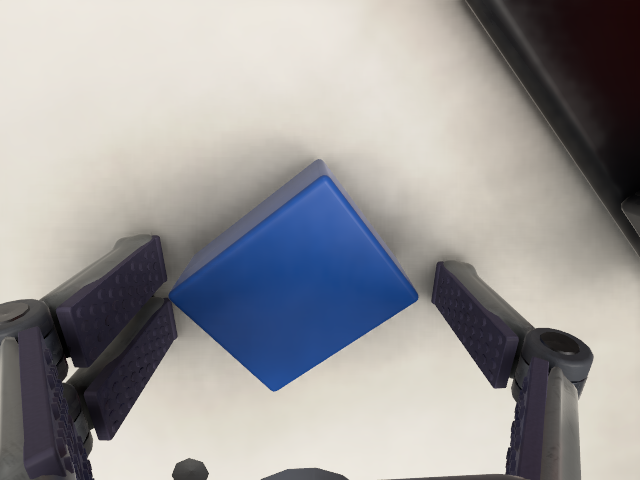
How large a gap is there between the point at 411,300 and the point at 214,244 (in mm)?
67

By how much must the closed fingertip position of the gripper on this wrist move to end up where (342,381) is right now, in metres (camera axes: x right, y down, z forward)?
(0.017, 0.044, 0.026)

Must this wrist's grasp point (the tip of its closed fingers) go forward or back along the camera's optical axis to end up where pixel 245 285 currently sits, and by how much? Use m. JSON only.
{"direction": "back", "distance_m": 0.029}

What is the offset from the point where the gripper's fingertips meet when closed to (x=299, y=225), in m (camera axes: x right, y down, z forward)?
(0.001, -0.024, -0.035)

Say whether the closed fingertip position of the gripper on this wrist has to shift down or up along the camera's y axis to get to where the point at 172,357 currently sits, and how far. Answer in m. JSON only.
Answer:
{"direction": "down", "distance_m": 0.030}

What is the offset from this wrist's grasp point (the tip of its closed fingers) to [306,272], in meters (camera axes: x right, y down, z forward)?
(0.003, -0.010, -0.029)

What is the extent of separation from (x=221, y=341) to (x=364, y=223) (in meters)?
0.058

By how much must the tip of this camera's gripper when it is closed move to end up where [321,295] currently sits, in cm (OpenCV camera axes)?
(0.7, -0.3, -2.6)

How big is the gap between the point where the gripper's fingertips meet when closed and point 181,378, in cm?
7.0

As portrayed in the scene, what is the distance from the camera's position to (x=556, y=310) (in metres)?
0.149

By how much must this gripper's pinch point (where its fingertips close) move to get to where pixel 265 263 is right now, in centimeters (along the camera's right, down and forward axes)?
(-0.9, -1.3, -3.1)

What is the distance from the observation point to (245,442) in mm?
168

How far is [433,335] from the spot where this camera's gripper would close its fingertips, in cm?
6.3

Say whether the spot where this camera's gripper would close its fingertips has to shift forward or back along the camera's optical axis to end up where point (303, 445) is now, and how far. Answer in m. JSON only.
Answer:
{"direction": "forward", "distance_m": 0.040}

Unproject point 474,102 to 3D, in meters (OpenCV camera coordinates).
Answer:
(0.051, -0.045, 0.115)

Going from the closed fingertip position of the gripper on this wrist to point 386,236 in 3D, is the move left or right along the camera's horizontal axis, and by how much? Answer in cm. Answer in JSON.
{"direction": "right", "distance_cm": 3.2}

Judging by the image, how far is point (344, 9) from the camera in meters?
0.103

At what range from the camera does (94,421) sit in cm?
9.5

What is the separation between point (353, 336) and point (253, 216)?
0.050m

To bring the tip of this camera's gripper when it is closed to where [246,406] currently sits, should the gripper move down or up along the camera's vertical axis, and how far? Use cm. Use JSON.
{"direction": "down", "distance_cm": 5.6}
